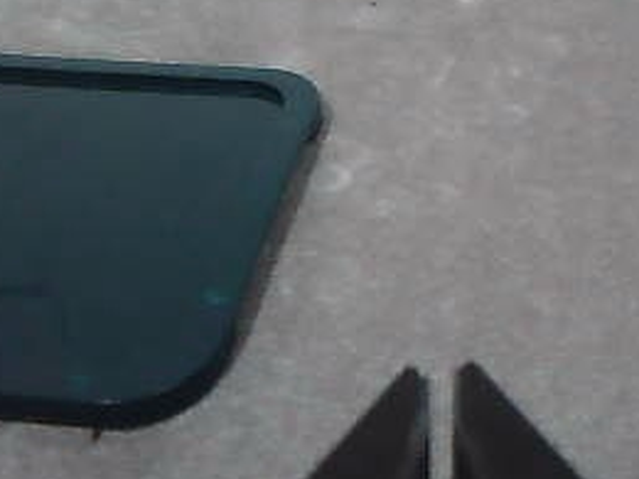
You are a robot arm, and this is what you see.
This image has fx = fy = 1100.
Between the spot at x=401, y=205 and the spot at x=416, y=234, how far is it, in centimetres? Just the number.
1.6
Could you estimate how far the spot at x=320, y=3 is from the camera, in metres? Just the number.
0.456
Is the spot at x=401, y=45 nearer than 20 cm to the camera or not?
no
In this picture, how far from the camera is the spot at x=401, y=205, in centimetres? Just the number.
34.5
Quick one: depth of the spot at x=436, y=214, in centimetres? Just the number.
34.0
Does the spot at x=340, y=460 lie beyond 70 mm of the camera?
yes
